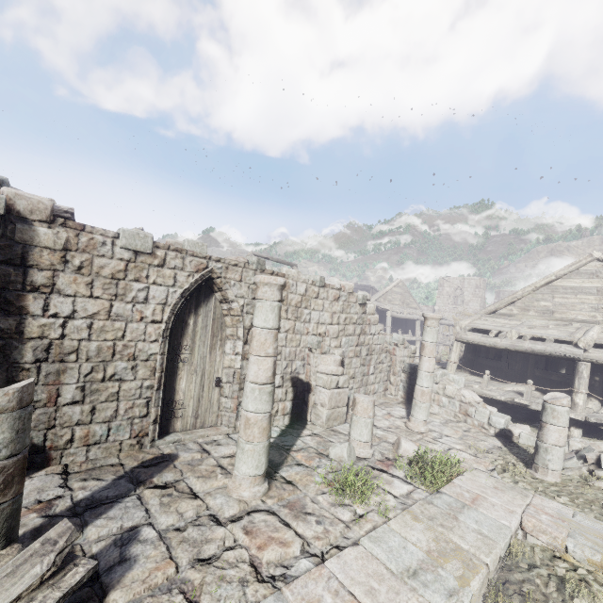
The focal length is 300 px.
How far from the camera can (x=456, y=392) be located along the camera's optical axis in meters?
11.9

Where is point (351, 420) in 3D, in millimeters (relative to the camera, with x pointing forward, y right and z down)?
(7949, 1329, 3142)

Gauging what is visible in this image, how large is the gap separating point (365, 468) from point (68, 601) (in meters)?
5.62

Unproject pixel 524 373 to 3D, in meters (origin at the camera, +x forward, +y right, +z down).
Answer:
(13.92, 10.29, 3.33)

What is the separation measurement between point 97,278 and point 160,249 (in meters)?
1.36

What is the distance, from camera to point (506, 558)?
16.5 feet

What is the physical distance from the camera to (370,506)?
5.60m

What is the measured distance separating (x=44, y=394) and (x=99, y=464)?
1.70 metres

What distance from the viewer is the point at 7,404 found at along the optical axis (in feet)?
10.6

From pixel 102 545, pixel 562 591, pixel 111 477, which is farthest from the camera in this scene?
pixel 111 477

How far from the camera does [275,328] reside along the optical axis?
5578mm

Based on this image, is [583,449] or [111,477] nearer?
[111,477]

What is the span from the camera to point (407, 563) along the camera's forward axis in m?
3.90

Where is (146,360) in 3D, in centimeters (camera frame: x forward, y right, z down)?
(658, -338, 129)

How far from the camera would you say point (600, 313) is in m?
12.5

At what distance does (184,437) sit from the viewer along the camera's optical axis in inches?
284

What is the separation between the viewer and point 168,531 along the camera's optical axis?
4387mm

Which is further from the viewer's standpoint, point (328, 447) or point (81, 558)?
point (328, 447)

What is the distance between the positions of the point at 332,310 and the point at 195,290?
478cm

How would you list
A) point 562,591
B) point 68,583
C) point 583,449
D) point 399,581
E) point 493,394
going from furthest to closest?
1. point 493,394
2. point 583,449
3. point 562,591
4. point 399,581
5. point 68,583

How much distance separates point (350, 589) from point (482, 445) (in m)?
8.29

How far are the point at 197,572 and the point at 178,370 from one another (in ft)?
14.1

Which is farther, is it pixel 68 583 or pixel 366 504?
pixel 366 504
